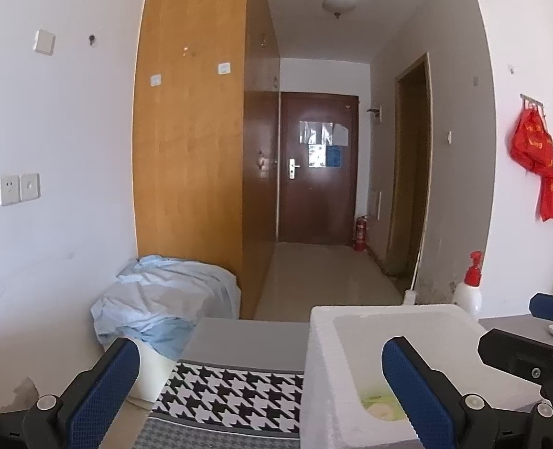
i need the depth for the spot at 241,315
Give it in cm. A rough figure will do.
I'd estimate 148 cm.
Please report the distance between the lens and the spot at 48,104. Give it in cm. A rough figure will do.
The camera is 74 cm from the spot at 48,104.
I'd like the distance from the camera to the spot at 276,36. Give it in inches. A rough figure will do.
It's about 112 in away.
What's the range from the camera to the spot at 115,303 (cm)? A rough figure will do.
Around 105 cm.
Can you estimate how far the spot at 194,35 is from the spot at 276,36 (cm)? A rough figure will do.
My estimate is 201 cm.
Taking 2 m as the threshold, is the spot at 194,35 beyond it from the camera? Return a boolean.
False
